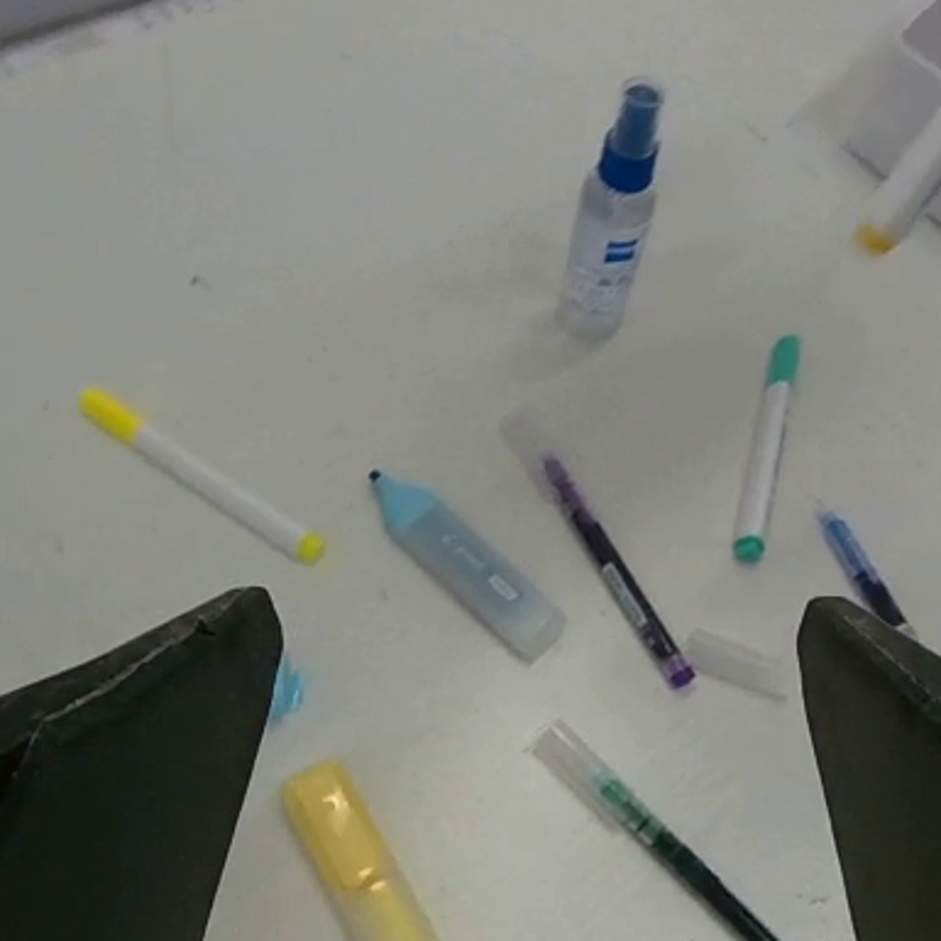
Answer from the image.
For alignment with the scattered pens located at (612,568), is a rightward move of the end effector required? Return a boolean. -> True
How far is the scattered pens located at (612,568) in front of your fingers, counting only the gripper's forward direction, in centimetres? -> 15.1cm.
